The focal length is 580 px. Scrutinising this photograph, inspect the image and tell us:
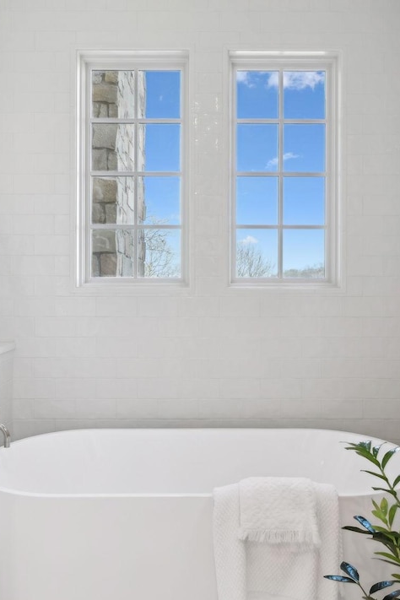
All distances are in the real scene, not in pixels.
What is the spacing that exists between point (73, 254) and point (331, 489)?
1789 mm

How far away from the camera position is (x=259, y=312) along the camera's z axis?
10.2ft

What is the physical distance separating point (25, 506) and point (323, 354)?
1704 millimetres

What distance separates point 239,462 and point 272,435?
0.21m

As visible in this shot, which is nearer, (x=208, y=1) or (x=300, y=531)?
(x=300, y=531)

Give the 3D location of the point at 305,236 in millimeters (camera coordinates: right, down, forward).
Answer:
(589, -351, 3252)

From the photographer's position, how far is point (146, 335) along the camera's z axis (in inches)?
122

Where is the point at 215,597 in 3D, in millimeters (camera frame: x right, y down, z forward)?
(55, 1041, 2024)

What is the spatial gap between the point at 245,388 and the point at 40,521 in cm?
136

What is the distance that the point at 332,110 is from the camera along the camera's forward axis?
320 centimetres

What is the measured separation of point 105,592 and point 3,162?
216 cm

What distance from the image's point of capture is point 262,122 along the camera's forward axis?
10.6ft

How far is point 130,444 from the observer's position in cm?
293

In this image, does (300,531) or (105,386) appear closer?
(300,531)

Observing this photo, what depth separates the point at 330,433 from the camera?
2912 millimetres

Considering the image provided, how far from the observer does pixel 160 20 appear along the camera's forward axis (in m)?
3.07

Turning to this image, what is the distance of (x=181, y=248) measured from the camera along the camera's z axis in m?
3.24

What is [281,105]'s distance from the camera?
3.25 meters

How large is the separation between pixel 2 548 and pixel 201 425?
1.26 m

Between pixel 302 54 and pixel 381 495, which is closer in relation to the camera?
pixel 381 495

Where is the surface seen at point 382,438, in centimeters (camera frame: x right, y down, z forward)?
(96, 73, 306)
